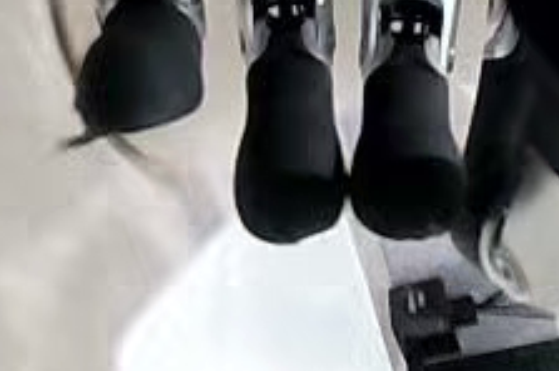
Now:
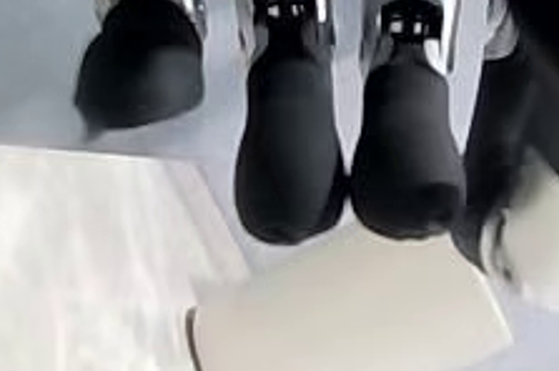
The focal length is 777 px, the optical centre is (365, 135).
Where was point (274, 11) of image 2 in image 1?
on the gripper
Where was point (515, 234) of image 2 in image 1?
on the gripper
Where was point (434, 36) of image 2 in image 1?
on the gripper
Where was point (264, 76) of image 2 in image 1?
on the gripper
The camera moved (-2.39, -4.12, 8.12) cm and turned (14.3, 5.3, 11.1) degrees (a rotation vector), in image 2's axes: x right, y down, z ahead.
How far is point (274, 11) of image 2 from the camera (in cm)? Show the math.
In image 1: it moves with the camera, so can't triangulate
Estimated depth ≈ 14.9 cm
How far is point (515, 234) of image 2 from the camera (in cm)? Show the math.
In image 1: it moves with the camera, so can't triangulate
Estimated depth ≈ 12.1 cm
